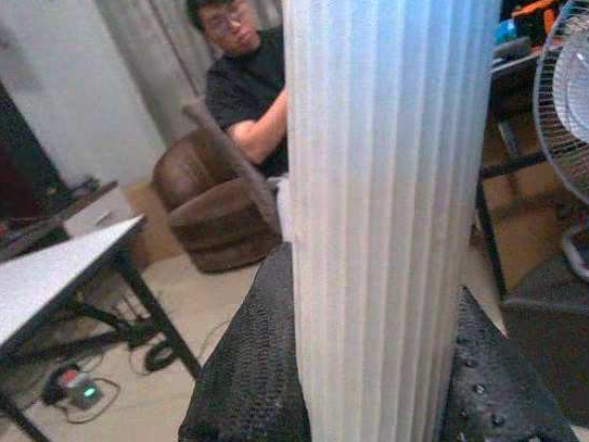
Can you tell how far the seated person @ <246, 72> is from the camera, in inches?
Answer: 53.1 inches.
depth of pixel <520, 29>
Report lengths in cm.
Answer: 84.6 centimeters.
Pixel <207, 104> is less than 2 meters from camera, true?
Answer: Yes.
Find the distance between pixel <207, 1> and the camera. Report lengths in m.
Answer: 1.212 meters.
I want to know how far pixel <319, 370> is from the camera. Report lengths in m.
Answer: 0.057 meters.
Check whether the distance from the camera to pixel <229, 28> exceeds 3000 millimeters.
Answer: No.
